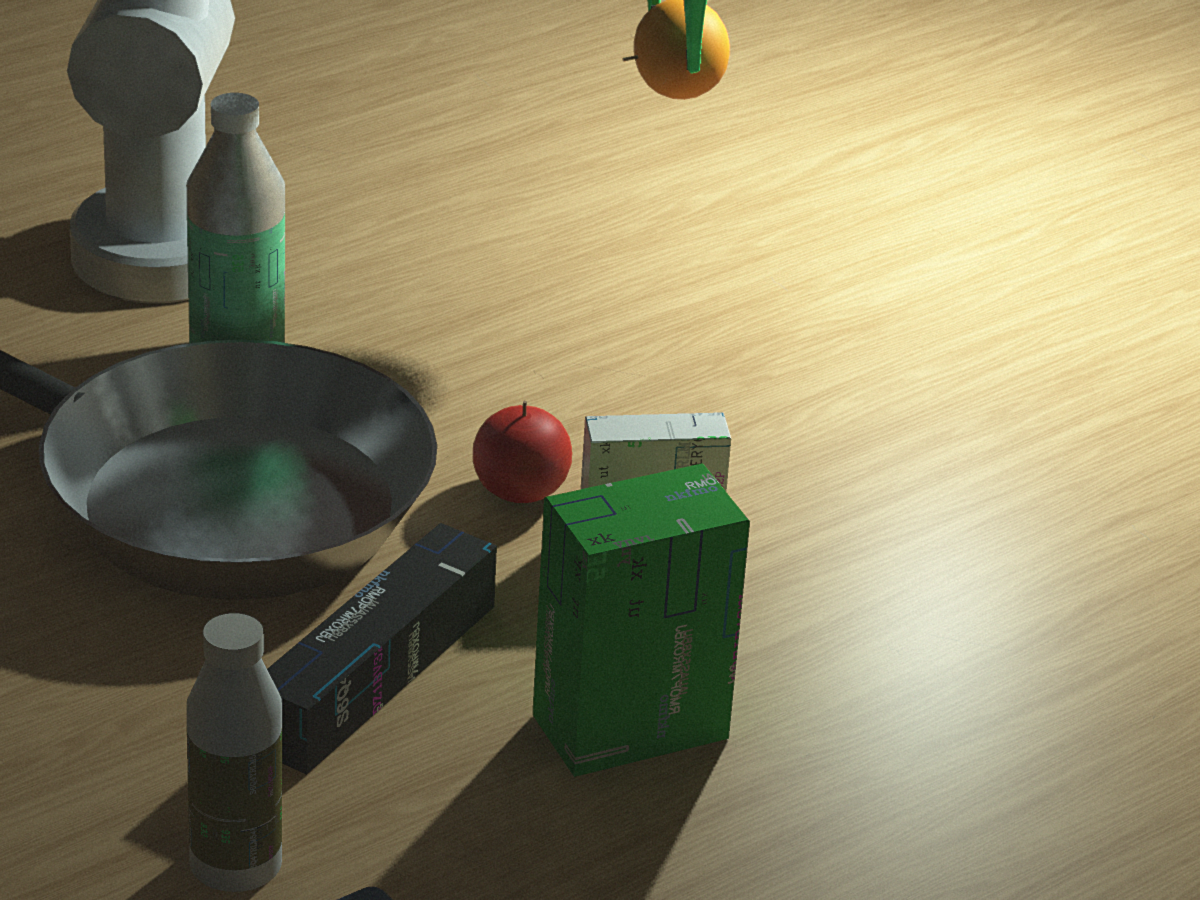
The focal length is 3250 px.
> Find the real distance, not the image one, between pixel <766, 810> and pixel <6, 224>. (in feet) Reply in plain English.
2.6 ft or so.
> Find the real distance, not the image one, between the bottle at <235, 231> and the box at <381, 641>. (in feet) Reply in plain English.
1.1 ft or so.
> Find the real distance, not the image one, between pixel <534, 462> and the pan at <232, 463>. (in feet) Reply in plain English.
0.6 ft or so.
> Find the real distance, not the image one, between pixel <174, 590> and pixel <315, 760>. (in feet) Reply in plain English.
0.6 ft or so.
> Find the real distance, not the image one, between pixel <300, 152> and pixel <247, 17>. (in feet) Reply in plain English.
0.7 ft or so.
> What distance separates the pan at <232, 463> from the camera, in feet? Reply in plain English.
It's roughly 6.6 ft from the lens.
